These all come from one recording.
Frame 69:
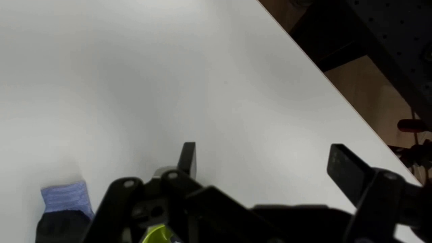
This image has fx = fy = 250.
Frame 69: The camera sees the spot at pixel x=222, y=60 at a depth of 0.379 m.
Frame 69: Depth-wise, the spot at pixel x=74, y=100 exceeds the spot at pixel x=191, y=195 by 0.292 m.
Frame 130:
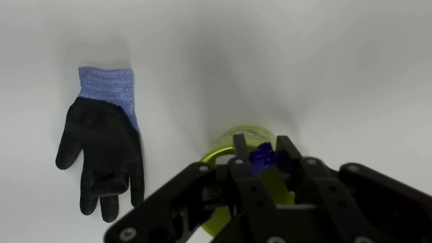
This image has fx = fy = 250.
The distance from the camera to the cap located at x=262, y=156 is 0.170 m.
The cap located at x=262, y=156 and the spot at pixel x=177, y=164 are 0.159 m apart.
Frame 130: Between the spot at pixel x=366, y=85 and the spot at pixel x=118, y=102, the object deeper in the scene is the spot at pixel x=118, y=102.
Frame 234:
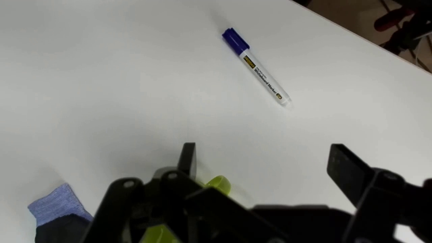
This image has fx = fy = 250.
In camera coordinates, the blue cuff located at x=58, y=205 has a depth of 0.358 m.
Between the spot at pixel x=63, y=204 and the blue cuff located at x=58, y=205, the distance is 0.007 m.
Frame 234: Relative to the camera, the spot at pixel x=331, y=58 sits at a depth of 0.343 m.
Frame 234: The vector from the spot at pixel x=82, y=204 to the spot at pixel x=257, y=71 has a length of 0.321 m.
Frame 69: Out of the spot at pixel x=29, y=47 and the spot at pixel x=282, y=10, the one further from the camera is the spot at pixel x=282, y=10.
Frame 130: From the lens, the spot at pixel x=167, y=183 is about 0.108 m away.
